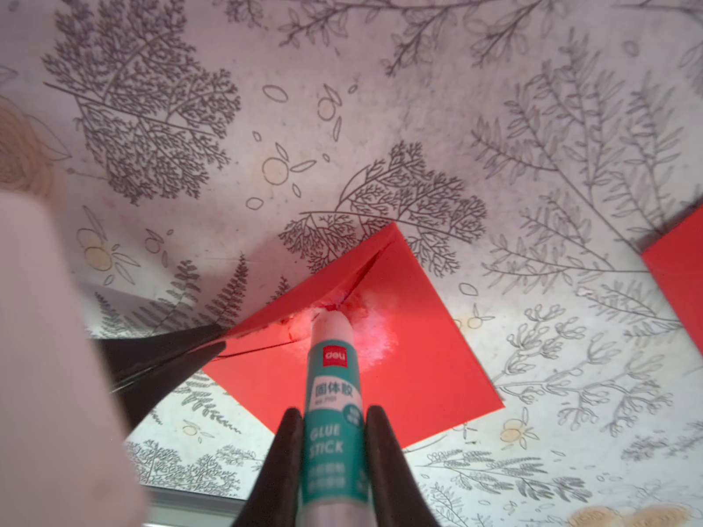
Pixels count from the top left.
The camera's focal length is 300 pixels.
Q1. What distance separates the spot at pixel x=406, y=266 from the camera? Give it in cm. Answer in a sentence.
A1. Looking through the camera, the spot at pixel x=406, y=266 is about 12.0 centimeters away.

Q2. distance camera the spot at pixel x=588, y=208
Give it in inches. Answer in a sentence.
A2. In this image, the depth of the spot at pixel x=588, y=208 is roughly 4.7 inches.

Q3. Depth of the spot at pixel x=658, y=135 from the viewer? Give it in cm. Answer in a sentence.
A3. The camera sees the spot at pixel x=658, y=135 at a depth of 10.9 centimeters.

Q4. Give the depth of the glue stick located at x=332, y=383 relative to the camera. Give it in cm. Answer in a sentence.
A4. The estimated depth of the glue stick located at x=332, y=383 from the camera is 8.9 centimeters.

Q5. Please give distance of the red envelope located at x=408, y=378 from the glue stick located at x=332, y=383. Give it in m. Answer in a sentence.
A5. The estimated distance from the glue stick located at x=332, y=383 to the red envelope located at x=408, y=378 is 0.068 meters.

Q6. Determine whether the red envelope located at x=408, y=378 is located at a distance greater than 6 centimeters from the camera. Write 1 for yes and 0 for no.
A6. 1

